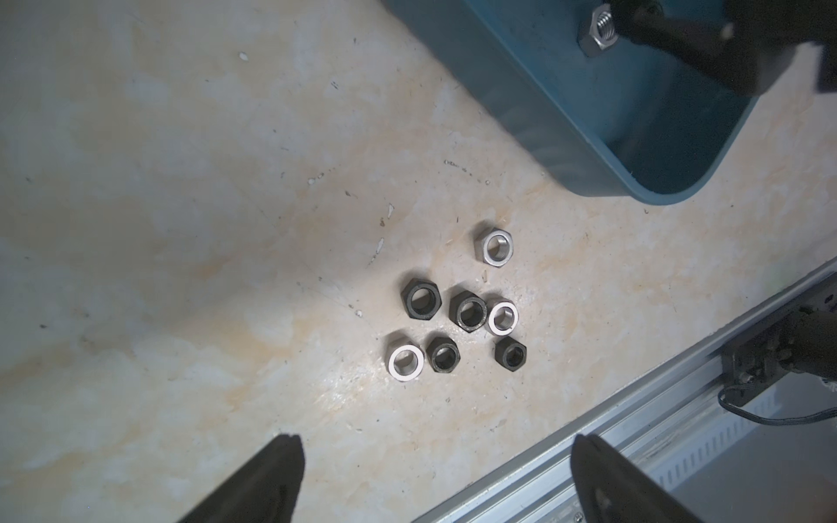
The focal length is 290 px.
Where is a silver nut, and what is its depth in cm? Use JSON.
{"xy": [495, 247], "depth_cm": 20.7}
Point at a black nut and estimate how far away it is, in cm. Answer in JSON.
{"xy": [510, 351], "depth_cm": 22.0}
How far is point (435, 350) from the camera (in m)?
0.20
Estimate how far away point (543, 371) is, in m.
0.24
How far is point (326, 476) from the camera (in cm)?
19.7
